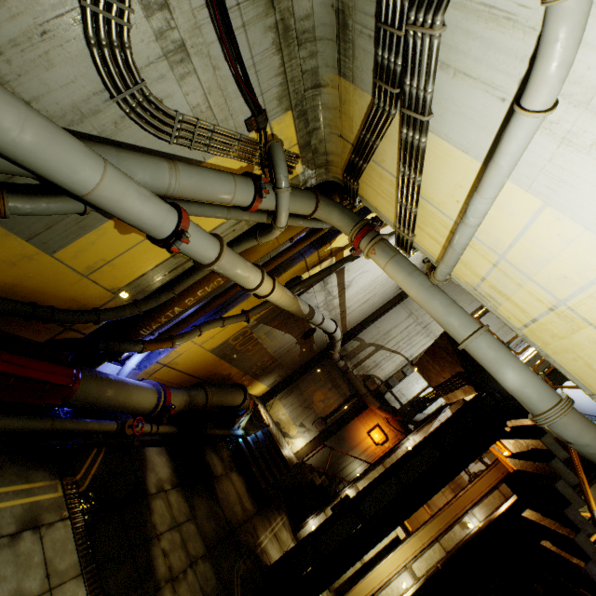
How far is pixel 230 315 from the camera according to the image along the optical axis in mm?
8711

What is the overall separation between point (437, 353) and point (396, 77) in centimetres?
895

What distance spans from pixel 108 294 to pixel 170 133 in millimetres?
3247

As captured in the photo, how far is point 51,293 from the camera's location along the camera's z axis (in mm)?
4980

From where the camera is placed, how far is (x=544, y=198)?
3.13 m

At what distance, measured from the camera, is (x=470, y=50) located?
2881 mm

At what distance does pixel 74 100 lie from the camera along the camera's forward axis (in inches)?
134

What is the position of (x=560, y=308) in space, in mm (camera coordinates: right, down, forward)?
(3321, 136, 3775)

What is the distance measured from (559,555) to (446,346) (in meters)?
5.10

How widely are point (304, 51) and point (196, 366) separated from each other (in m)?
8.68

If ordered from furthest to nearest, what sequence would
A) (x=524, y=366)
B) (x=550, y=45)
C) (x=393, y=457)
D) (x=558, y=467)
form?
(x=393, y=457), (x=558, y=467), (x=524, y=366), (x=550, y=45)

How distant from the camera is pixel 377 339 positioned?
56.2ft

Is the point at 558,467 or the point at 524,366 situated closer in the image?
the point at 524,366

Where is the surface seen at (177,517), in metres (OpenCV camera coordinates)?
(-2.64, 4.79, 6.51)

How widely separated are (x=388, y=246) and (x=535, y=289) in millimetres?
2651

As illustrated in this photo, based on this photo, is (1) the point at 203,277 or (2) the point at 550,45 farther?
(1) the point at 203,277

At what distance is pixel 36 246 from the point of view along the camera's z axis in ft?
14.1

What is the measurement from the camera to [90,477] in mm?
5199

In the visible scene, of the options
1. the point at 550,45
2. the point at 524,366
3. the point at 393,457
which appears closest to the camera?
the point at 550,45

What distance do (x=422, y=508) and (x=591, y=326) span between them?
45.3 feet

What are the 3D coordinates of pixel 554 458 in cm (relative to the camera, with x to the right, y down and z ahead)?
(557, 349, 647)

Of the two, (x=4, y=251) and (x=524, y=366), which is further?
(x=524, y=366)

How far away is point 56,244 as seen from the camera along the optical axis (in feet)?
14.6
